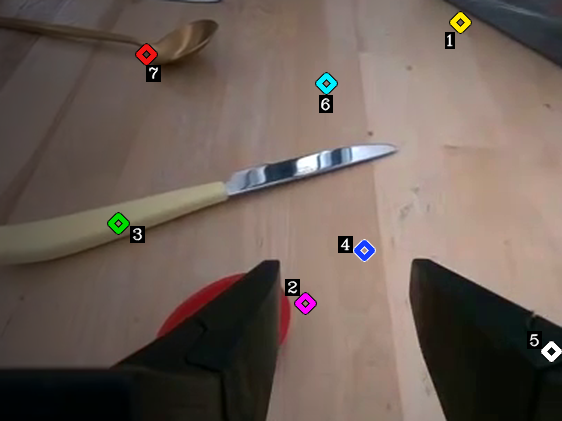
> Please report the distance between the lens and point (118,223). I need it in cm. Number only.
21.7
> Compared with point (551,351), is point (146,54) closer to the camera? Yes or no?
no
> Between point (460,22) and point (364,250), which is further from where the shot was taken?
point (460,22)
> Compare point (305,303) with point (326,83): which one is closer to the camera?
point (305,303)
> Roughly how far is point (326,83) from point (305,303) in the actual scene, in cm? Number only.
16.9
